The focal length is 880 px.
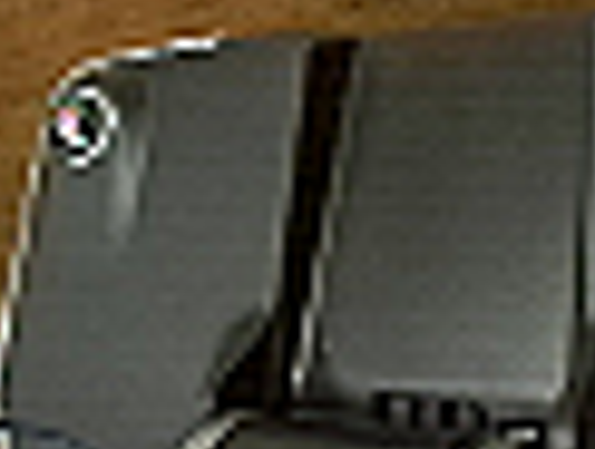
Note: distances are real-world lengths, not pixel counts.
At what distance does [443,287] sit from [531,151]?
0.097m

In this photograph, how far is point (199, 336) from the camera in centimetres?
57.3

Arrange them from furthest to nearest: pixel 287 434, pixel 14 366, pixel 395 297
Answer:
pixel 14 366
pixel 395 297
pixel 287 434

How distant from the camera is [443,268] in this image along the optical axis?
520 millimetres

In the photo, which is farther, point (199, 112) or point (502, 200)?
point (199, 112)

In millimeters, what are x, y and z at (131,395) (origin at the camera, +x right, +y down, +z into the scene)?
(-99, 107, 600)

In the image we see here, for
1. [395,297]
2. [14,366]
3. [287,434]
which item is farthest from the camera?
[14,366]

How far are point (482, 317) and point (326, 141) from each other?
0.162 meters

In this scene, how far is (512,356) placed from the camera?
1.558 ft

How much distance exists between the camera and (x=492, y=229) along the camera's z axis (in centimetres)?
50.7

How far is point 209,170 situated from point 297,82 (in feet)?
0.268

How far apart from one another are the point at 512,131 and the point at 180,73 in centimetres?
23.7

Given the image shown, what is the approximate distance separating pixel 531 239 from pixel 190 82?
0.265m

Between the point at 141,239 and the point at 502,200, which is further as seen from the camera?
the point at 141,239

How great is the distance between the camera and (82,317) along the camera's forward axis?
640 mm

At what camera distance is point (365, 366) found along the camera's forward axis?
0.534 m

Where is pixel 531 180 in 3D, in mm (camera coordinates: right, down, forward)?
(136, -25, 502)

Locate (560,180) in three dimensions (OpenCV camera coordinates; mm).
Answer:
(150, -25, 490)

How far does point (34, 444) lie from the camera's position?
641mm

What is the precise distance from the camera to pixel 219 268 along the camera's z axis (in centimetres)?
57.6

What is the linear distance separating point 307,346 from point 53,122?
25.8 centimetres

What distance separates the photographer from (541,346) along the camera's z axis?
465mm
